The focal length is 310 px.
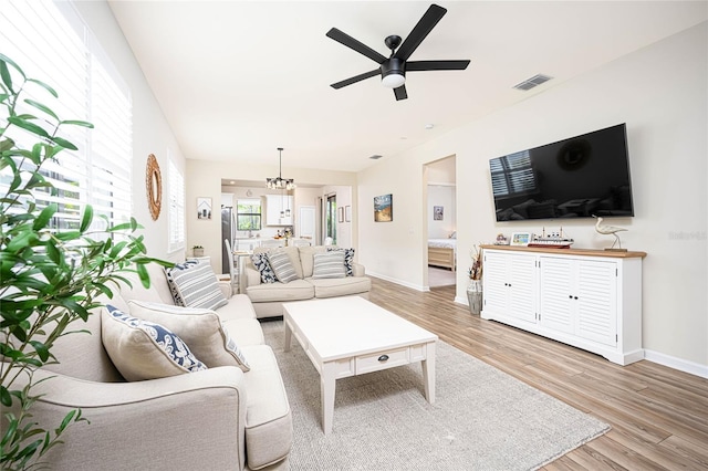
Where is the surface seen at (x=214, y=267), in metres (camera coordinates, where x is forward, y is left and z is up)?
(6.51, 2.93, -0.66)

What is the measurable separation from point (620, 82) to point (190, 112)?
4.59 metres

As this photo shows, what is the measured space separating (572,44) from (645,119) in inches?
36.1

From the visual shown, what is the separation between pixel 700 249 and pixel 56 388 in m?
3.84

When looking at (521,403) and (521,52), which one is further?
(521,52)

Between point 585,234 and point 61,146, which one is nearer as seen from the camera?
point 61,146

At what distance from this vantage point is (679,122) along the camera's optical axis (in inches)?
97.6

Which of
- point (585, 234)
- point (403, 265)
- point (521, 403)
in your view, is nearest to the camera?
point (521, 403)

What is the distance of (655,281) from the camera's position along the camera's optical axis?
2631mm

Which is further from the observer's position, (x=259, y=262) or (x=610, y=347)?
(x=259, y=262)

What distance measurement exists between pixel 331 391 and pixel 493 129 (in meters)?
3.77

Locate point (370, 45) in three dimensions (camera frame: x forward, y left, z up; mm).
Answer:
(2566, -133, 1567)

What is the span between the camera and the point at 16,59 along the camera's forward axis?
116cm

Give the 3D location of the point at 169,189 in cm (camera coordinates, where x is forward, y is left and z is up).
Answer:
(426, 252, 63)

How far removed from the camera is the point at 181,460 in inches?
38.8

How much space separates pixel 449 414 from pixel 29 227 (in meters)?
2.11

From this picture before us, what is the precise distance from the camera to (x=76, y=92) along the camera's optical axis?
1617 mm

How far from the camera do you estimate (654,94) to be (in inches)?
103

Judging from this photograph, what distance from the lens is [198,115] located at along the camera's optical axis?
399 cm

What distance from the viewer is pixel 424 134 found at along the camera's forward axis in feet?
16.1

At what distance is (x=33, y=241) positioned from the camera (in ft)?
1.82

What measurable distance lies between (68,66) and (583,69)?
3.97 m

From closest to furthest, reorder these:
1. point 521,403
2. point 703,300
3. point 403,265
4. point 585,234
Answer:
point 521,403 → point 703,300 → point 585,234 → point 403,265
